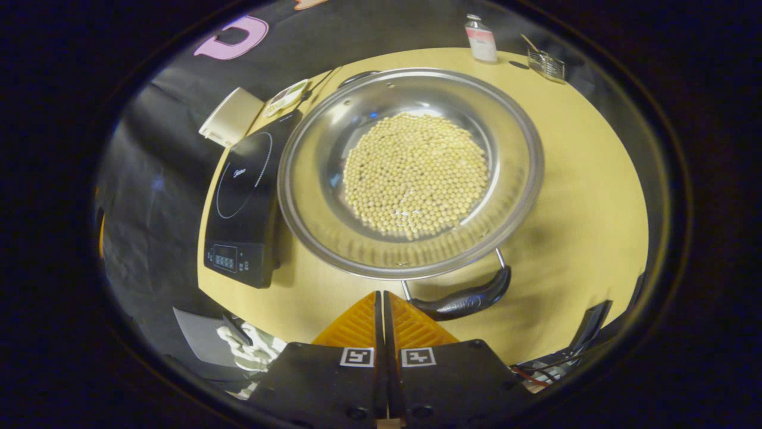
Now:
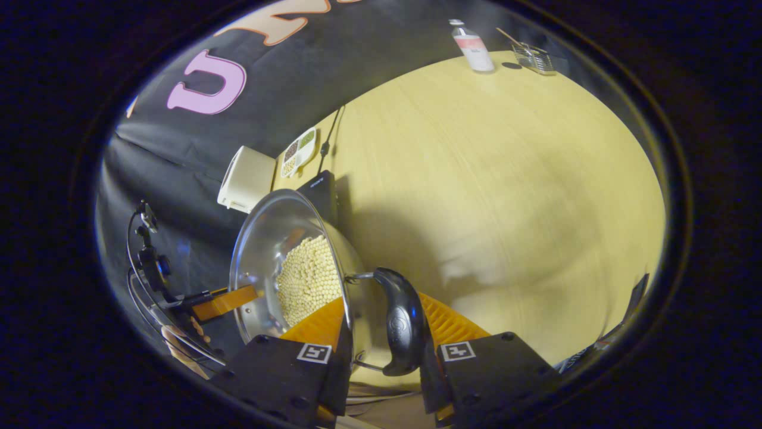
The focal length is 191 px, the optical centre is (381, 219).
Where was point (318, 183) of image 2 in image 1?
[286, 118]
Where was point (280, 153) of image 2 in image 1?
[270, 98]
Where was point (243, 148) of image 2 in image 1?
[238, 89]
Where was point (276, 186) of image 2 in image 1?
[256, 124]
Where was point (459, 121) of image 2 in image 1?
hidden
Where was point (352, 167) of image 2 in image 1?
hidden
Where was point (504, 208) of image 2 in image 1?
[442, 164]
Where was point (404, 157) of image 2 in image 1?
hidden
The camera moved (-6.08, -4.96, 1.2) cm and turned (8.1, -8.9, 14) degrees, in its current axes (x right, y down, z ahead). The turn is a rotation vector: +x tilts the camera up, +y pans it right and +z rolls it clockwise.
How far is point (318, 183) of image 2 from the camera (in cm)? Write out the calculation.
Same point in image 1: (286, 118)
Lens distortion: too large to triangulate
Depth by eye ≈ 32.9 cm
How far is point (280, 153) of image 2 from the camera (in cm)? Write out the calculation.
Same point in image 1: (270, 98)
Lens distortion: too large to triangulate
Depth by eye ≈ 57.3 cm
